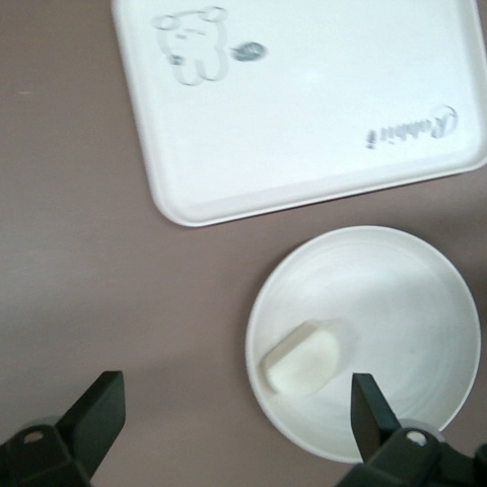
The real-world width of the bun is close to 6.7 cm.
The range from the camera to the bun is 31.1 cm.
